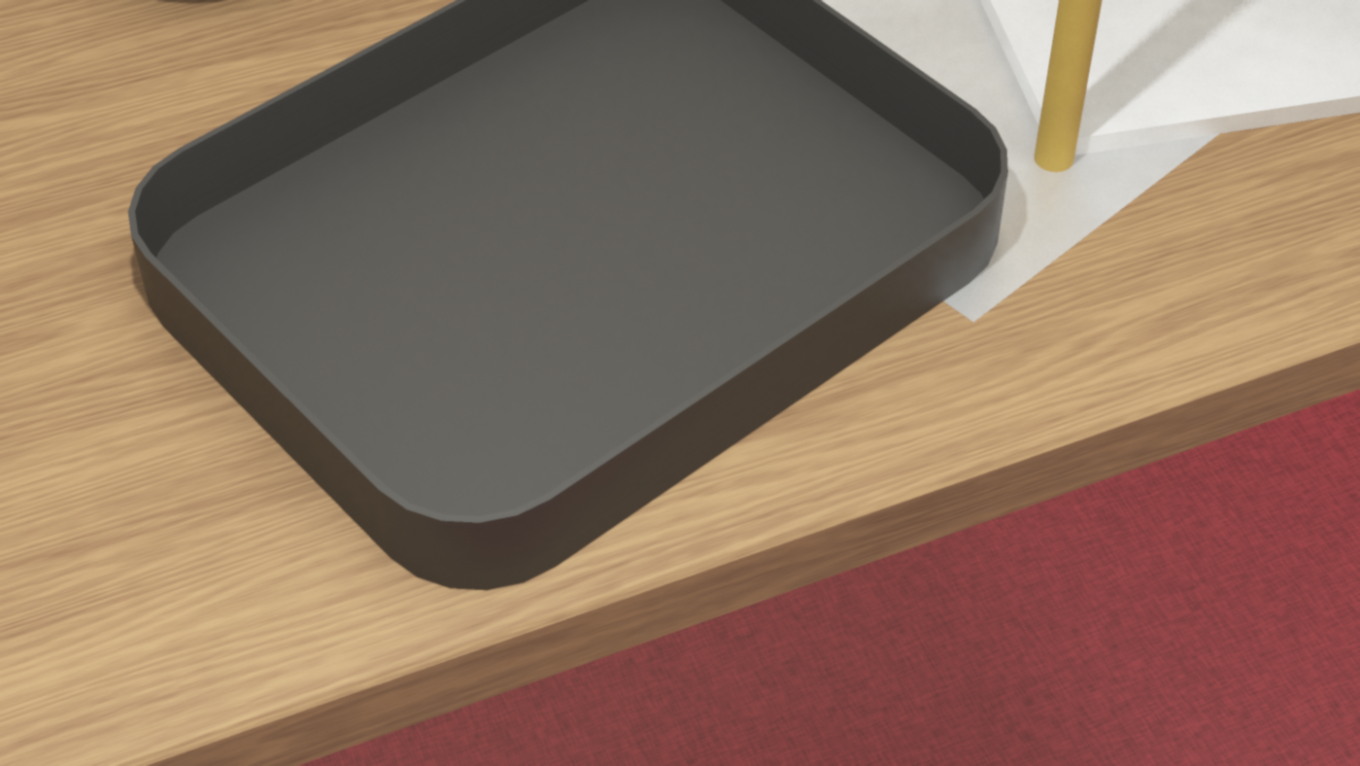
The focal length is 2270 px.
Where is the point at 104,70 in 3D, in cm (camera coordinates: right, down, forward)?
(-20.6, -11.2, 81.1)

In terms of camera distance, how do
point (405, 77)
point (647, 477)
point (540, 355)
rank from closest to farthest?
1. point (647, 477)
2. point (540, 355)
3. point (405, 77)

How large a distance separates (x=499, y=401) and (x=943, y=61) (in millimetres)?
222

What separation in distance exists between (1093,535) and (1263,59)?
3.498 ft

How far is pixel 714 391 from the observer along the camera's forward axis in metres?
0.669

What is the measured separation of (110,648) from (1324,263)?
1.327 feet

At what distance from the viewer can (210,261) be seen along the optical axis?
743 millimetres

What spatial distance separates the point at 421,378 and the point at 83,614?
0.415 ft

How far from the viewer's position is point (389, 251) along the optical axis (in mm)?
746

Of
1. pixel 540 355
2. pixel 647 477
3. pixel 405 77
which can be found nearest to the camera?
pixel 647 477

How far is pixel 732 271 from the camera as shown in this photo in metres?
0.740

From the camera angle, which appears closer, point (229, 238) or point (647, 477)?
point (647, 477)

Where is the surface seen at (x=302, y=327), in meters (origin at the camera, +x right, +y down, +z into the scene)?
(-0.121, -0.018, 0.724)

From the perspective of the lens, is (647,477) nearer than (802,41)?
Yes

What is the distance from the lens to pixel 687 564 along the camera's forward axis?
2.187 feet

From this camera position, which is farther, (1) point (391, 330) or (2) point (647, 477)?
(1) point (391, 330)

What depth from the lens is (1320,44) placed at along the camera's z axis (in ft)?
2.646

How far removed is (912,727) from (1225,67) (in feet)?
3.240

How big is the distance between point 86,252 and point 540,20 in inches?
7.22

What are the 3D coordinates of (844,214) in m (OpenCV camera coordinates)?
(0.055, -0.056, 0.758)

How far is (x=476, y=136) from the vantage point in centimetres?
78.3

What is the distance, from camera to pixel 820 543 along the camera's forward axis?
68.2 cm

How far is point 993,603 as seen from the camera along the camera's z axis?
1789 millimetres
